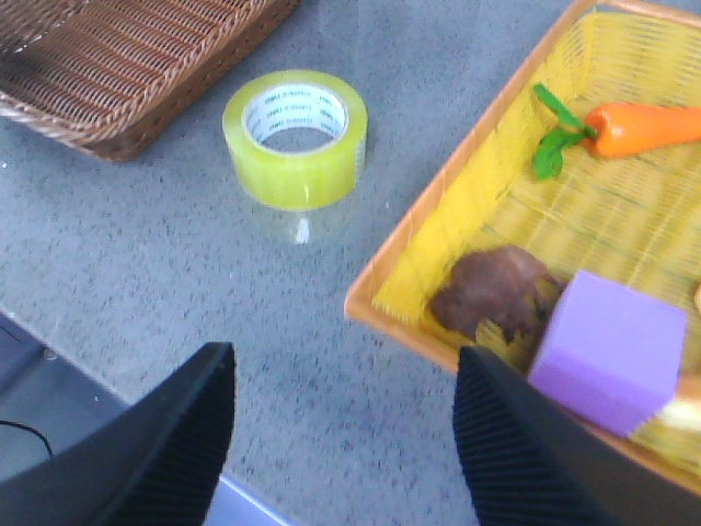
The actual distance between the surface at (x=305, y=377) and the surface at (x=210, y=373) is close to 26 cm.
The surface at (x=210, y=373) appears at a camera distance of 10 cm.
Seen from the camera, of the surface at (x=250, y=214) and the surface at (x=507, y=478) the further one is the surface at (x=250, y=214).
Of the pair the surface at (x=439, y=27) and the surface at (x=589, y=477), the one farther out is the surface at (x=439, y=27).
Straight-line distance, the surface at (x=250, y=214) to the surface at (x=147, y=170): 9 cm.
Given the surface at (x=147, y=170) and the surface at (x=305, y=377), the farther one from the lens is the surface at (x=147, y=170).
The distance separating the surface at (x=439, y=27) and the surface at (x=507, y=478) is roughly 52 cm.
